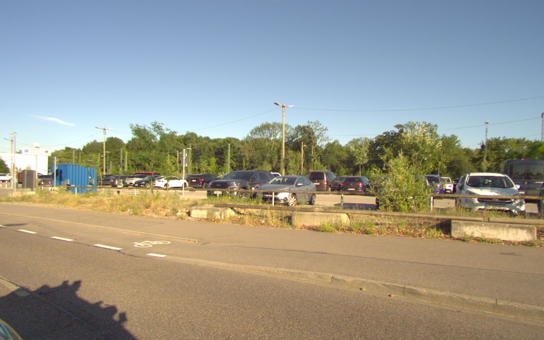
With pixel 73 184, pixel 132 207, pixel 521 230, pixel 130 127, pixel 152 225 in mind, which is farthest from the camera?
pixel 73 184

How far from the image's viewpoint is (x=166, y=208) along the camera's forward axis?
13.6 meters

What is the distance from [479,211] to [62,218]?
14.5 m

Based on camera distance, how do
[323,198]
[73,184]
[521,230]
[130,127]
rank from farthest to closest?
[73,184] → [323,198] → [130,127] → [521,230]

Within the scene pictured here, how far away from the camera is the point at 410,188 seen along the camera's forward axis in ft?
33.8

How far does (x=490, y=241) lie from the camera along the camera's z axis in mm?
6878

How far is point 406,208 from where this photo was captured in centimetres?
1016

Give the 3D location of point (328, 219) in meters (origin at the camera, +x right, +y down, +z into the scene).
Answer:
(1.62, 1.38, 9.26)

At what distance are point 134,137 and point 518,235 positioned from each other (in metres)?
16.2

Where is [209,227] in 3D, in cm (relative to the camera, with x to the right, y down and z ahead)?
(-195, 175, 1000)

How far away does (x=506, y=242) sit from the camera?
22.1 feet

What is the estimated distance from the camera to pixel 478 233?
23.9 feet

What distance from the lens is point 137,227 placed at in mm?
10384

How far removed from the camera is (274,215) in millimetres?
11109

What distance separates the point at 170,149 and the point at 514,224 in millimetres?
14644

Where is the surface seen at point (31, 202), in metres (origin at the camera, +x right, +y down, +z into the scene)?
(-14.42, 1.88, 18.98)

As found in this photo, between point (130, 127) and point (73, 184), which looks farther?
point (73, 184)

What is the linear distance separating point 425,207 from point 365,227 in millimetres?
2998

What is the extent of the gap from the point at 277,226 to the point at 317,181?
52.3 feet

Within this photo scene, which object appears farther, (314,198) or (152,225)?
(314,198)

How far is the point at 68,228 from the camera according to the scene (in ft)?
33.8

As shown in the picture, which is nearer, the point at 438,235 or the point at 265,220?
the point at 438,235

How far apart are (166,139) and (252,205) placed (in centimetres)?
713
